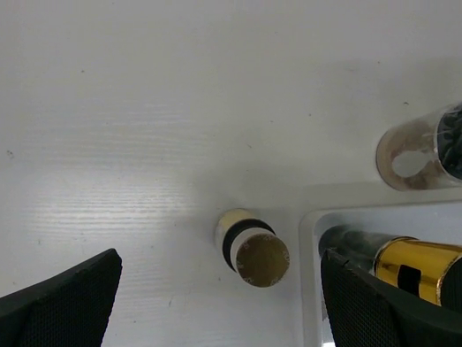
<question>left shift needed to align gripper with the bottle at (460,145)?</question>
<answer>no</answer>
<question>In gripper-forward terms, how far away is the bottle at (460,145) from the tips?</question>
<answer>Depth-wise, along the approach, the bottle at (460,145) lies in front of the fingers by 4.0 in.</answer>
